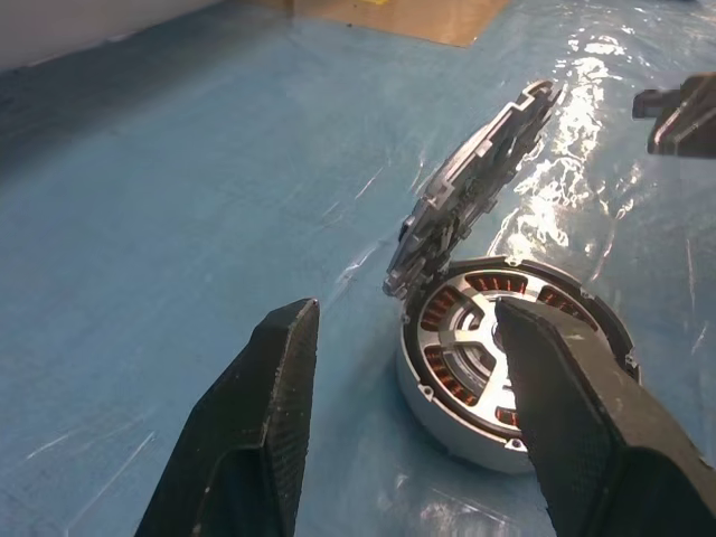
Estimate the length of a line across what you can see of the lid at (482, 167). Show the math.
Real size ≈ 9.0 cm
Edges: (384, 286), (552, 83)
Apparent size = √((552 - 384)² + (286 - 83)²) = 264 px
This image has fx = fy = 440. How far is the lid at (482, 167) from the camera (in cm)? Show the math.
Distance from the camera = focal length · real size / apparent size = 440 · 9.0 / 264 = 15.0 cm
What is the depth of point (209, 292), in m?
0.230
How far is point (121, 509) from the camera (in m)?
0.157
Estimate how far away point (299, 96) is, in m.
0.393
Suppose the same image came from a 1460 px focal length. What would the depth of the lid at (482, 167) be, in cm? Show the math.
Distance from the camera = focal length · real size / apparent size = 1460 · 9.0 / 264 = 49.8 cm
